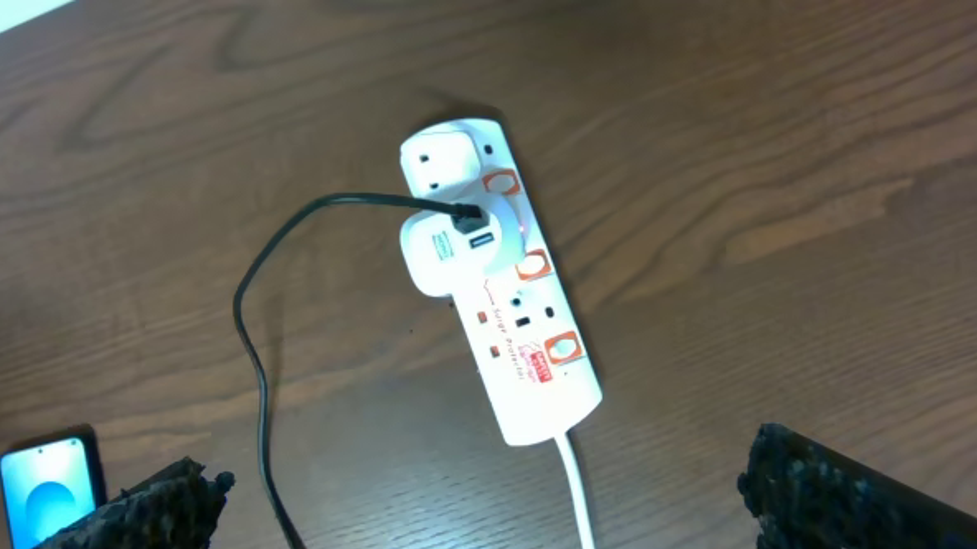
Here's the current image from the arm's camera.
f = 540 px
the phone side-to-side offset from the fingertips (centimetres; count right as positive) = -29
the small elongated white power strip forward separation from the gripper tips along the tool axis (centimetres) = 21
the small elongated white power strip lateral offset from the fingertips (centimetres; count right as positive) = 1
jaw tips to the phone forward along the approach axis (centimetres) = 22
